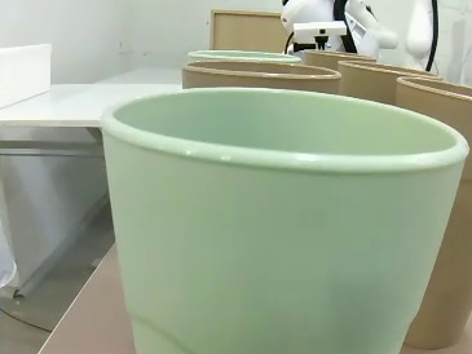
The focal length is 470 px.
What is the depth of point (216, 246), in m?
0.070
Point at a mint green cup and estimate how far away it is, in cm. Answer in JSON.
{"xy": [281, 216], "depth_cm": 6.5}
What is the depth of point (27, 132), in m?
0.995
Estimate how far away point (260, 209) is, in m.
0.065
